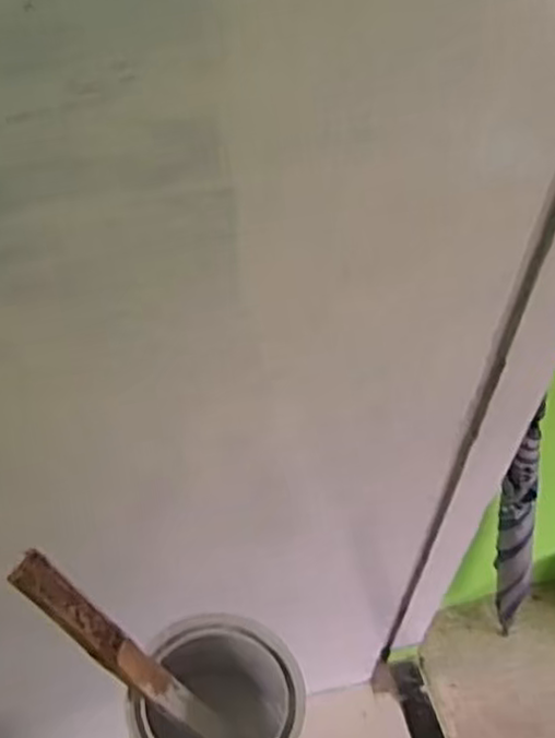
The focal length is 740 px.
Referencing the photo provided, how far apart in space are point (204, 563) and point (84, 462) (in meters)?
0.282

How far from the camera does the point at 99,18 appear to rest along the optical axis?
343mm

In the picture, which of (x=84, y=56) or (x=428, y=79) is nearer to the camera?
(x=84, y=56)

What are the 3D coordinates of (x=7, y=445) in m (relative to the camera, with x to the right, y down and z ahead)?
(-0.231, 0.066, 0.629)

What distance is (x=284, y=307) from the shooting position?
0.533m

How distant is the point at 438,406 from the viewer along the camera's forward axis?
687mm

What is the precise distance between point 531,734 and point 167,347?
133.6cm

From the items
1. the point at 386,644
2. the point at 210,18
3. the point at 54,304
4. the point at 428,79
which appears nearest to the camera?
the point at 210,18

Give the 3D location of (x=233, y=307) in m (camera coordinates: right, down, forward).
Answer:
(-0.031, -0.043, 0.517)

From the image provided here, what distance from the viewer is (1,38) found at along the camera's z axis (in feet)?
1.120

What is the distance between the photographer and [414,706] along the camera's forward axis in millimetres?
1475

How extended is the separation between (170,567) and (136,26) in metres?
0.671

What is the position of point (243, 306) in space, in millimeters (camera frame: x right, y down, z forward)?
(-24, -43, 517)

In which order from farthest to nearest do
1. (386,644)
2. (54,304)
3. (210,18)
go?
(386,644)
(54,304)
(210,18)

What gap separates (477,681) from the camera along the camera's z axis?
61.24 inches

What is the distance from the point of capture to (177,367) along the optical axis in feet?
1.894

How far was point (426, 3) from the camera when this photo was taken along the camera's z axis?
38.1 cm

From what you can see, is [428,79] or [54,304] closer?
[428,79]

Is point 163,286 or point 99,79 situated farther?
point 163,286

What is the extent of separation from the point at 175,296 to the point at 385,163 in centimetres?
16.3

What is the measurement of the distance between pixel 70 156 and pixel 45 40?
65mm

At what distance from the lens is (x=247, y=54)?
372 mm

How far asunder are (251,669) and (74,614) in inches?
6.73
